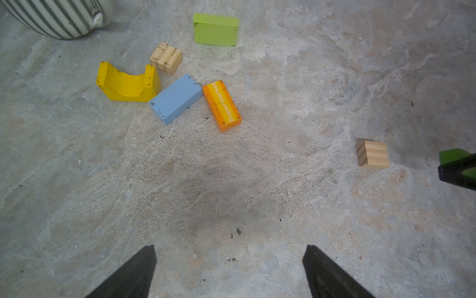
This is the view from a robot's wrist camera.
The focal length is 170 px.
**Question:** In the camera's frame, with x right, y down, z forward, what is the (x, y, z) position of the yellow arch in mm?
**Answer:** (-126, -80, 200)

